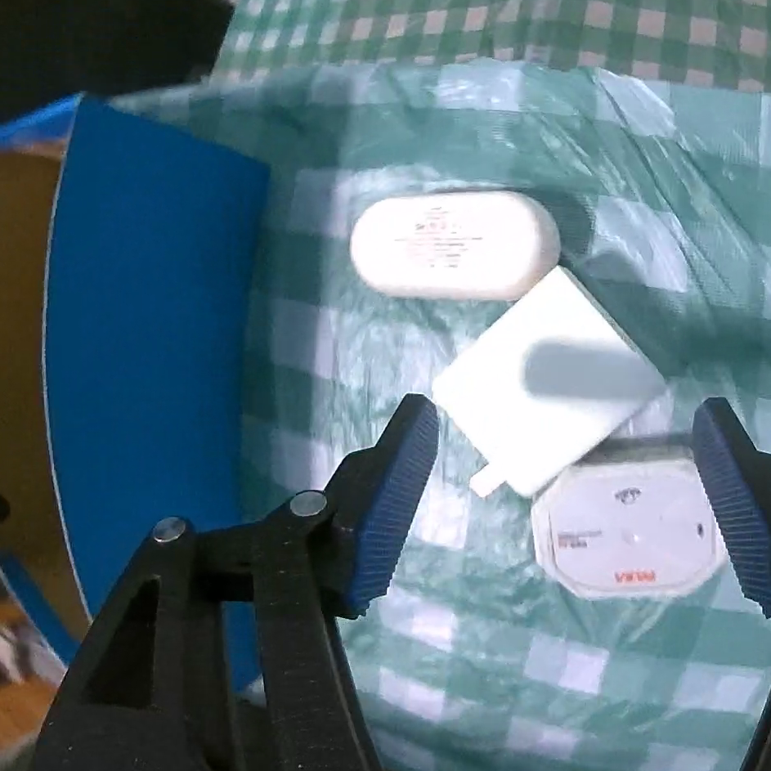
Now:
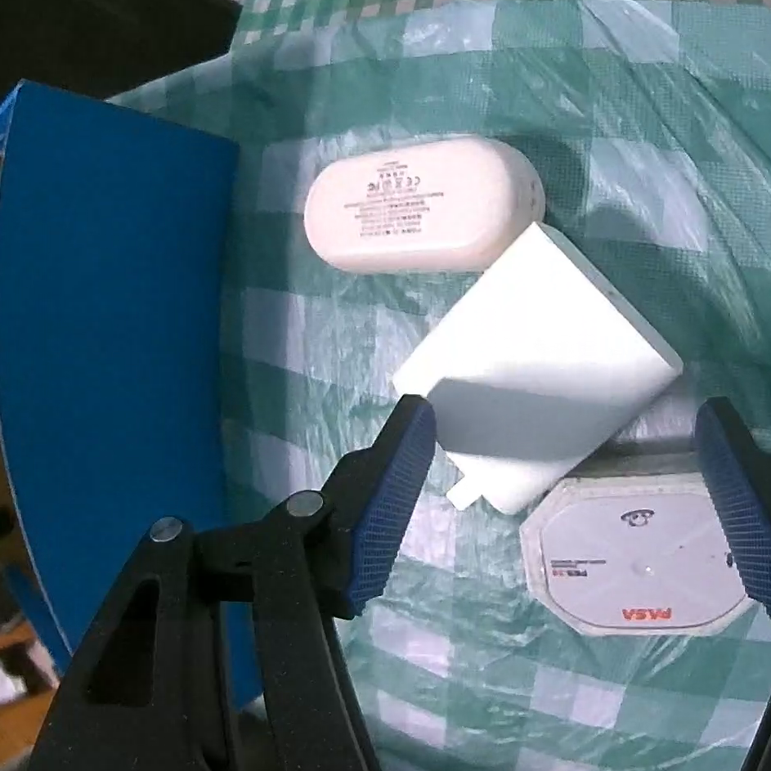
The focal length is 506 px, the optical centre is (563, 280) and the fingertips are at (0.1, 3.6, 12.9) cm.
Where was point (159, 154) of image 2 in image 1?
[202, 171]
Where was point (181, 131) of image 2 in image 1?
[221, 151]
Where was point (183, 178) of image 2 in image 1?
[222, 195]
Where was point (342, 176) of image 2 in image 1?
[390, 213]
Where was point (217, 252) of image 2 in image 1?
[247, 263]
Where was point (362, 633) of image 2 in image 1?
[371, 612]
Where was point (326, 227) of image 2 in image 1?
[375, 257]
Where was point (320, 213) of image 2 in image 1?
[368, 244]
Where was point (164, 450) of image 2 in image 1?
[190, 443]
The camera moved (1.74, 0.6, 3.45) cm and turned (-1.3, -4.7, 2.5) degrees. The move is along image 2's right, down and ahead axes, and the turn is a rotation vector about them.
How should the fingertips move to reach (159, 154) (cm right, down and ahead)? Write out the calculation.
Same point in image 1: (202, 171)
Lens distortion: too large to triangulate
Depth ≈ 14.5 cm
Right of the camera ≈ -15.7 cm
Down from the camera ≈ -4.9 cm
From the fingertips = (right, down, depth) - fingertips = (-15.7, -4.9, 14.5) - (0.1, 3.6, 12.9) = (-15.8, -8.5, 1.6) cm
Between the fingers? no
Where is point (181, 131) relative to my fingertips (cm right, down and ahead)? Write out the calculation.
Same point in image 1: (221, 151)
Lens distortion: too large to triangulate
Depth ≈ 15.3 cm
Right of the camera ≈ -15.3 cm
Down from the camera ≈ -6.0 cm
From the fingertips = (right, down, depth) - fingertips = (-15.3, -6.0, 15.3) - (0.1, 3.6, 12.9) = (-15.4, -9.6, 2.4) cm
Between the fingers? no
